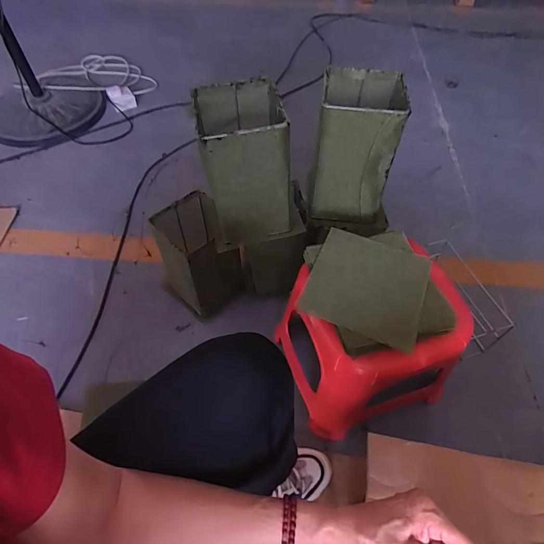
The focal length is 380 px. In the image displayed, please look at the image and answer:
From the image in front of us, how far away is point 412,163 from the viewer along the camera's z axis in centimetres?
129.3

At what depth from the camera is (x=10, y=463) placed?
0.230m

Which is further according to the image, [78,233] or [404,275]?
[78,233]

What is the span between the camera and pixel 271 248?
80.7 centimetres

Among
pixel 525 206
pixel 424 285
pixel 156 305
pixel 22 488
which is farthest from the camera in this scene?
pixel 525 206

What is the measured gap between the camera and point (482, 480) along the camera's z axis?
0.435 meters

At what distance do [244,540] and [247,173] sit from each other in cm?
49.4

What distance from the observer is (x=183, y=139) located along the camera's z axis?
51.41 inches

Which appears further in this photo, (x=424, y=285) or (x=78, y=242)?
(x=78, y=242)

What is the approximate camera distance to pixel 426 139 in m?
1.350

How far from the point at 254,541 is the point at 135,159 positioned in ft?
4.095

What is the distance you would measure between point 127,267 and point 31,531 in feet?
2.712

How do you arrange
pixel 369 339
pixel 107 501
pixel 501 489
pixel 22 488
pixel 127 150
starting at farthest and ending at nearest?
pixel 127 150, pixel 369 339, pixel 501 489, pixel 107 501, pixel 22 488

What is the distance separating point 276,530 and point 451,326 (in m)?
0.400

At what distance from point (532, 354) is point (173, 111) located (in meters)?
1.337

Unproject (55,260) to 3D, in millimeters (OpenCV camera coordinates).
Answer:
(-591, -30, 1034)

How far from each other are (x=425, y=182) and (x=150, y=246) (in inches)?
36.06

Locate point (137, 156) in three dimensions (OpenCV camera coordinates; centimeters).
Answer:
(-46.7, -40.2, 131.7)

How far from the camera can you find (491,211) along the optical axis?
1197 mm

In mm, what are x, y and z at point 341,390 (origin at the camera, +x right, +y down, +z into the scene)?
(118, 201, 641)

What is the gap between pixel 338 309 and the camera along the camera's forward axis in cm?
58.8

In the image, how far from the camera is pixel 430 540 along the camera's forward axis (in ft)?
1.031

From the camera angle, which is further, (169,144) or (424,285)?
(169,144)
